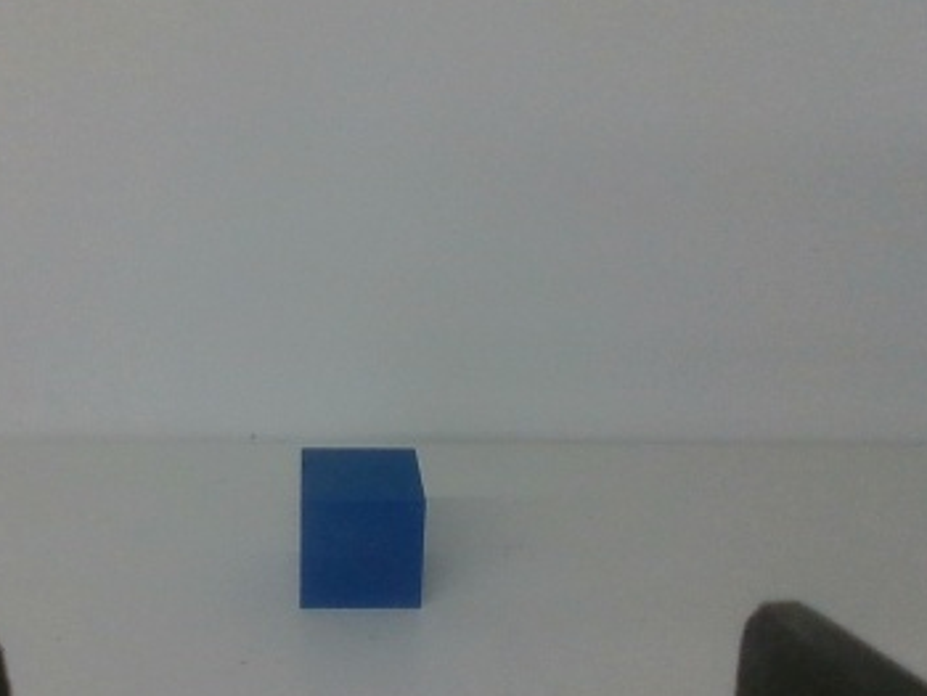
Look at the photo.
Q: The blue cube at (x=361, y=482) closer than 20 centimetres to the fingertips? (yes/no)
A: No
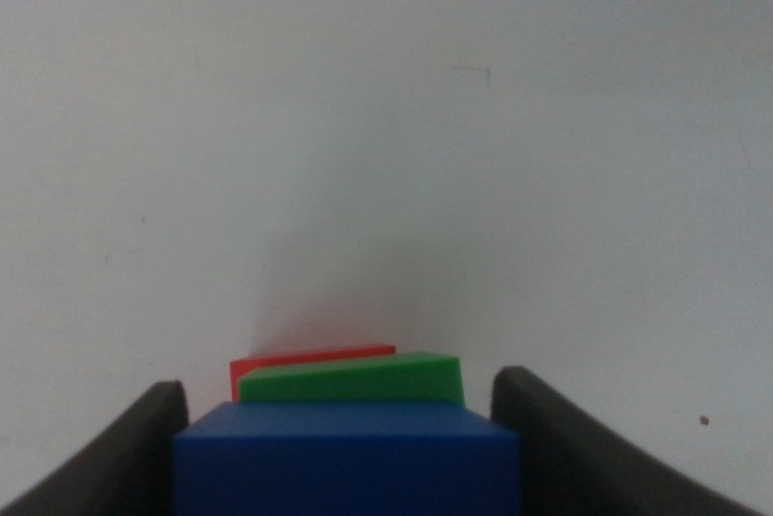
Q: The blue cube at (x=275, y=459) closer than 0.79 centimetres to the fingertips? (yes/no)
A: No
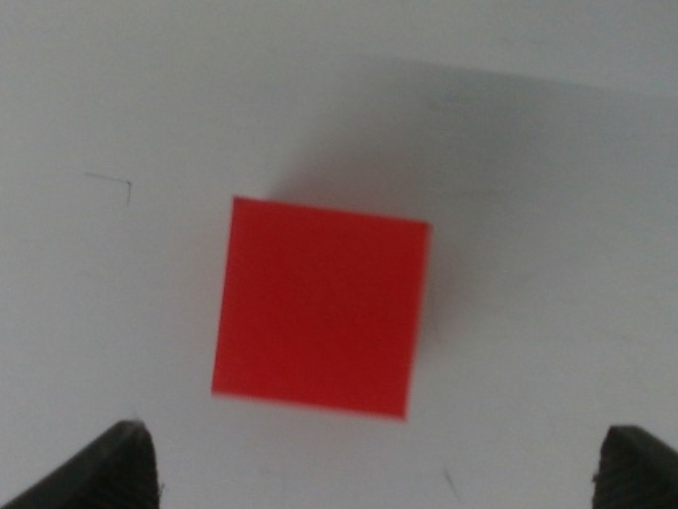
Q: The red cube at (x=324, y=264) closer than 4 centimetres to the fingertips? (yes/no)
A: No
